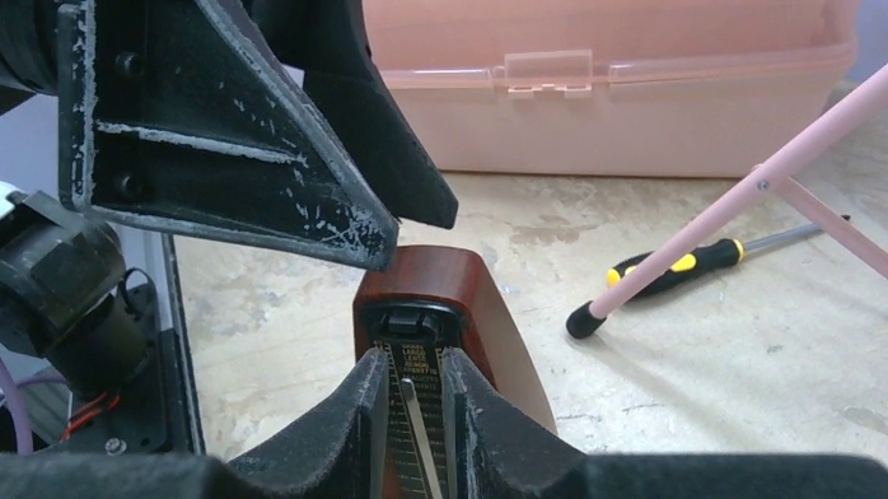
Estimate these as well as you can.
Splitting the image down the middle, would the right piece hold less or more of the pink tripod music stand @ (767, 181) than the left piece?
more
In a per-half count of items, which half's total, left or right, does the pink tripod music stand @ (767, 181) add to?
right
